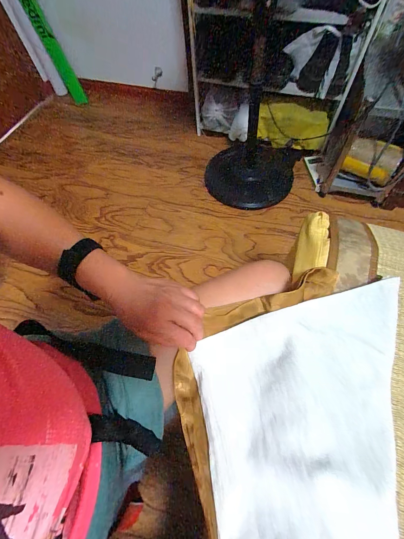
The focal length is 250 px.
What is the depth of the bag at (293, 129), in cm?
113.2
